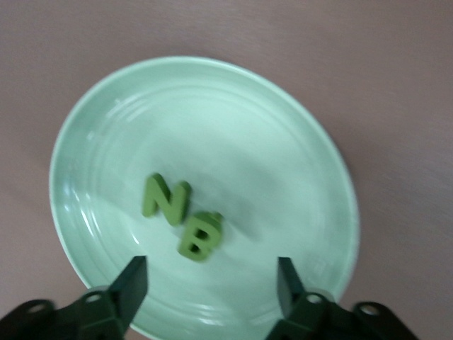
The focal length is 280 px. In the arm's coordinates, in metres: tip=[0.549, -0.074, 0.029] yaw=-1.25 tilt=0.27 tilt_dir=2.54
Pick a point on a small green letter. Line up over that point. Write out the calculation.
Small green letter: pixel (202, 236)
Where the gripper would land: (224, 248)
Gap right in the picture ≈ -0.011 m
Gap up in the picture ≈ 0.017 m
Picture right, in the arm's axes = (cos(yaw), sin(yaw)) = (cos(-1.25), sin(-1.25)) = (0.315, -0.949)
Picture up, in the arm's axes = (-sin(yaw), cos(yaw)) = (0.949, 0.315)
Move = gap right × picture right + gap up × picture up = -0.011 × (0.315, -0.949) + 0.017 × (0.949, 0.315) = (0.013, 0.016) m
Target = tip + move = (0.549, -0.074) + (0.013, 0.016) = (0.562, -0.058) m
Length of the move = √(0.013² + 0.016²) = 0.021 m
Lined up already (within 0.02 m)? 0.021 ≥ 0.02, so no
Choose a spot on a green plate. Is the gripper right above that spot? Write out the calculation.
Green plate: pixel (202, 122)
Where the gripper would land: (224, 248)
Gap right in the picture ≈ -0.012 m
Gap up in the picture ≈ 0.089 m
Picture right, in the arm's axes = (cos(yaw), sin(yaw)) = (cos(-1.25), sin(-1.25)) = (0.315, -0.949)
Picture up, in the arm's axes = (-sin(yaw), cos(yaw)) = (0.949, 0.315)
Move = gap right × picture right + gap up × picture up = -0.012 × (0.315, -0.949) + 0.089 × (0.949, 0.315) = (0.081, 0.039) m
Target = tip + move = (0.549, -0.074) + (0.081, 0.039) = (0.630, -0.035) m
Length of the move = √(0.081² + 0.039²) = 0.090 m
Lined up (within 0.02 m)? 0.090 ≥ 0.02, so no
